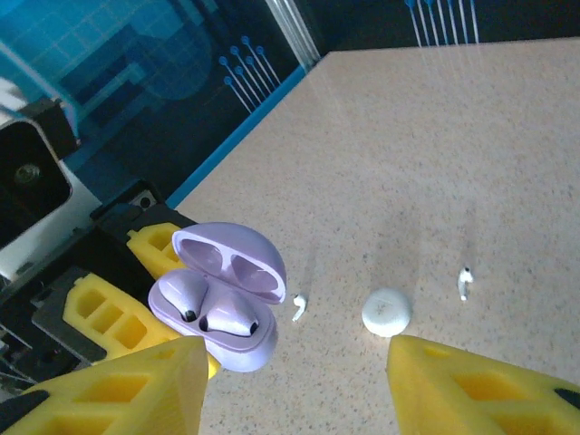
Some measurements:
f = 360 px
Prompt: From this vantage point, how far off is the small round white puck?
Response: 34.9 centimetres

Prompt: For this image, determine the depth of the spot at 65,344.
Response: 12.3 centimetres

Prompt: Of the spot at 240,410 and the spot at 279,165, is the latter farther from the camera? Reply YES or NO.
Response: YES

